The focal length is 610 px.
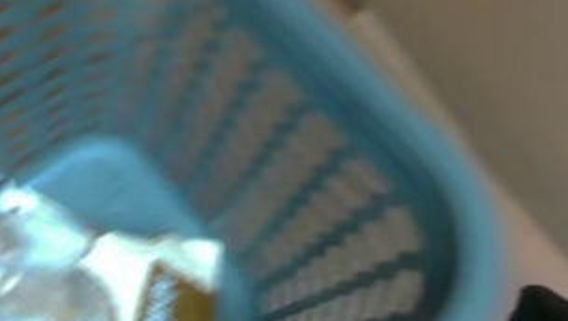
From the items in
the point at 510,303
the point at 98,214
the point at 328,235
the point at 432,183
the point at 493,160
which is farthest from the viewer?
the point at 493,160

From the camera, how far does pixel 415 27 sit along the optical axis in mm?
725

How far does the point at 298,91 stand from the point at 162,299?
0.713 ft

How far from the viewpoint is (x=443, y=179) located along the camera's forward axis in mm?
306

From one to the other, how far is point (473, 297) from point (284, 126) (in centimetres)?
14.6

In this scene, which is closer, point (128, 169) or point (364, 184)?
point (364, 184)

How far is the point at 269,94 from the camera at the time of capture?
362mm

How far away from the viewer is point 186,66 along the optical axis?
0.40 meters

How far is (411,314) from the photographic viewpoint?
309 millimetres

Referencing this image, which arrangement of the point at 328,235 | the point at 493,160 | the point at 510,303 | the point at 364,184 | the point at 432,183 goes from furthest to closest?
the point at 493,160
the point at 510,303
the point at 328,235
the point at 364,184
the point at 432,183

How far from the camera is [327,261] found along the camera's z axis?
409 mm

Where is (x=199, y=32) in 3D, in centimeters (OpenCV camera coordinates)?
(-5.2, -7.8, 36.5)

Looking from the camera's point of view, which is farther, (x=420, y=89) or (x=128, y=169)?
(x=420, y=89)

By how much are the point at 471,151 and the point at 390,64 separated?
13.3cm

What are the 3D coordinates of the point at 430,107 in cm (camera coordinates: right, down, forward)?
(16.7, -6.2, 71.2)

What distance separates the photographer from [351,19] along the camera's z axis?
0.73m

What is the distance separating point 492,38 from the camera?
0.65m

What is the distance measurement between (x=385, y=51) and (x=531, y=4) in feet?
0.59

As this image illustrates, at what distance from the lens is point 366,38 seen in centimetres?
72.4

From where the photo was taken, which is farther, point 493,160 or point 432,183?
point 493,160

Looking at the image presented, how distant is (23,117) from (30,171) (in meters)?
0.08

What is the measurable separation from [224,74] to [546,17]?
369 mm

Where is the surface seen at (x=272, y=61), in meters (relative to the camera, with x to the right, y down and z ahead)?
(-0.007, -0.056, 0.342)
